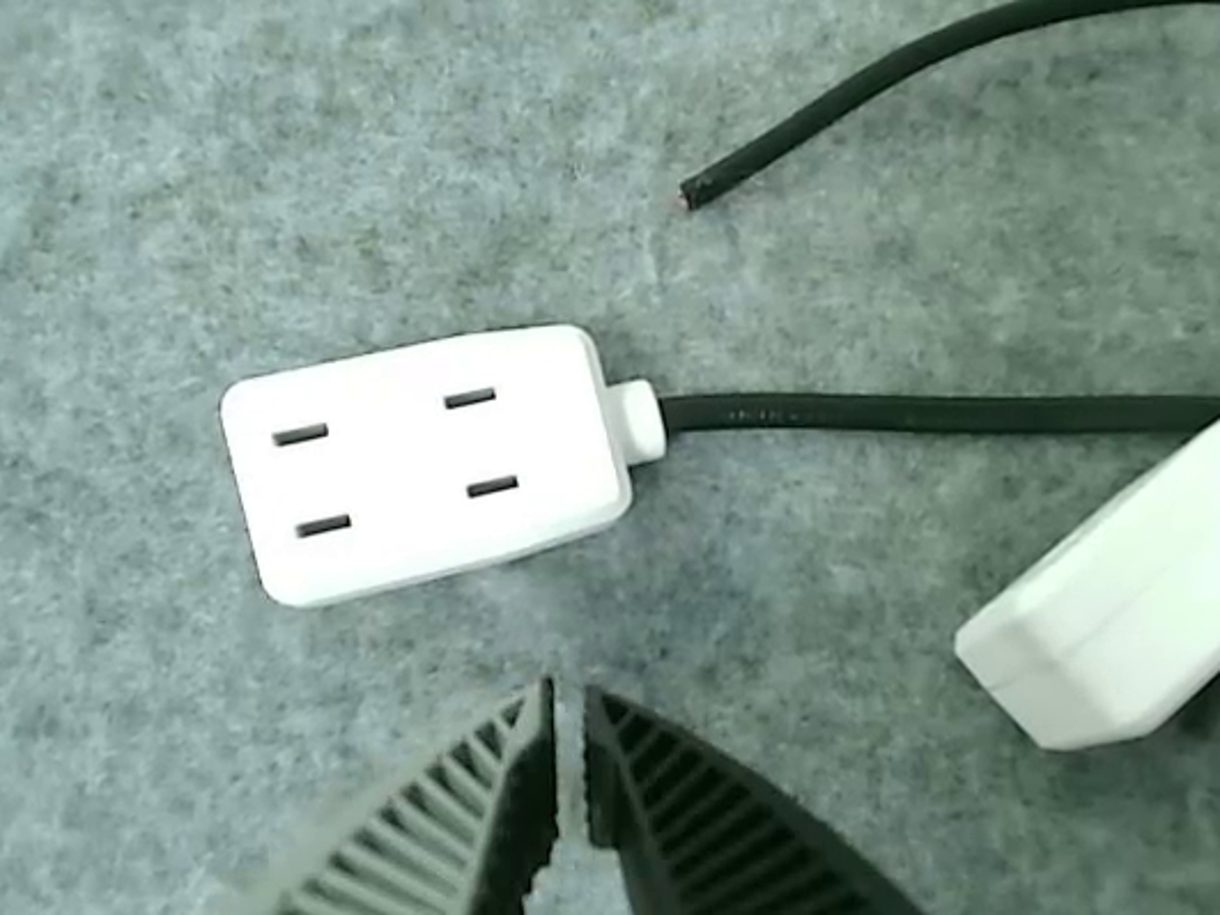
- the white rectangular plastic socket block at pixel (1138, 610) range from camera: 120mm
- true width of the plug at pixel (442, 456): 30mm
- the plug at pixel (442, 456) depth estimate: 135mm
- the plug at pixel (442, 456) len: 56mm
